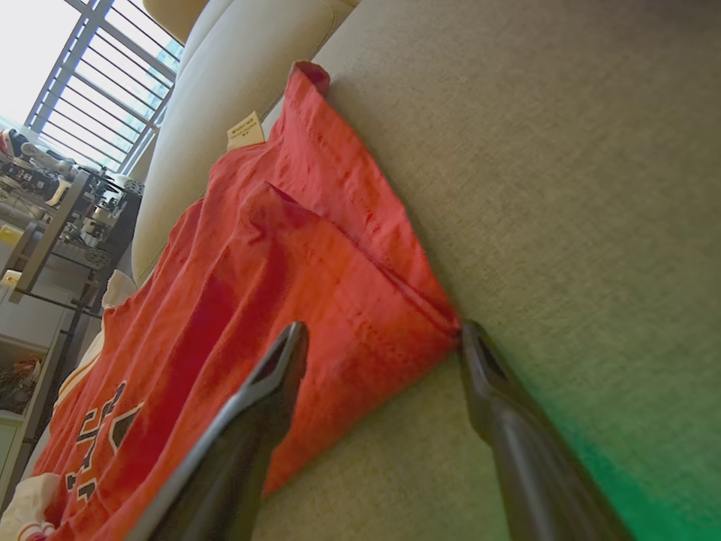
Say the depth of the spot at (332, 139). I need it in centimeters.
17.0 cm
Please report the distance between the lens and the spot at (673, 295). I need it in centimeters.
7.6 cm
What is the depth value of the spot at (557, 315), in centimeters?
9.1 cm
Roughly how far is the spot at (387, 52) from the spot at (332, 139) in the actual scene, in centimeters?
7.5 cm
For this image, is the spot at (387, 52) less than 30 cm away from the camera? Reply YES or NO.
YES
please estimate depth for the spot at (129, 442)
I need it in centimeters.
17.0 cm
